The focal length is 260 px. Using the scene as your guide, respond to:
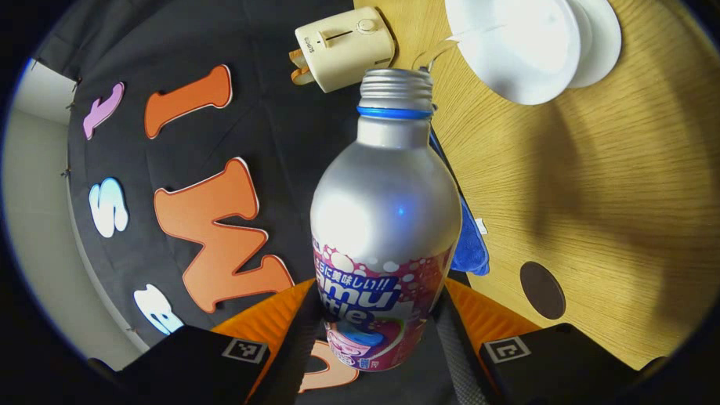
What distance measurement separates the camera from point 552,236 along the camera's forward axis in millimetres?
162

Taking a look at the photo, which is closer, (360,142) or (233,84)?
(360,142)

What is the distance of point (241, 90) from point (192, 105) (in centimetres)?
14.5

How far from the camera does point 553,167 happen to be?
0.132 m

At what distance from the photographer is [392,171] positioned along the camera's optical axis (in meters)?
0.083

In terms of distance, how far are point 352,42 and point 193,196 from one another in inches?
20.54

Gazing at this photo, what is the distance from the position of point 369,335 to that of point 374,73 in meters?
0.130

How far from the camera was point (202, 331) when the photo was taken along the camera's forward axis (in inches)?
2.93

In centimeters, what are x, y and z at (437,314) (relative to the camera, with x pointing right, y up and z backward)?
(4.0, -7.0, -11.9)

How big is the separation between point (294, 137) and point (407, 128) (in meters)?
0.495

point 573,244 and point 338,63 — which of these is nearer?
point 573,244

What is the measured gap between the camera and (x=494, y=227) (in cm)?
27.5

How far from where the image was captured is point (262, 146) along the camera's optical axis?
0.529 m

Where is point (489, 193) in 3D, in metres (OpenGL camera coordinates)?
(0.145, 0.009, -0.256)

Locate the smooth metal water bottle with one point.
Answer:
(385, 207)

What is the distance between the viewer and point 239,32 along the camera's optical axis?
0.402 metres

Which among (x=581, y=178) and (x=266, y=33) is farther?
(x=266, y=33)

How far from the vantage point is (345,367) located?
51.9 cm

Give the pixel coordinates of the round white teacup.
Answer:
(513,30)
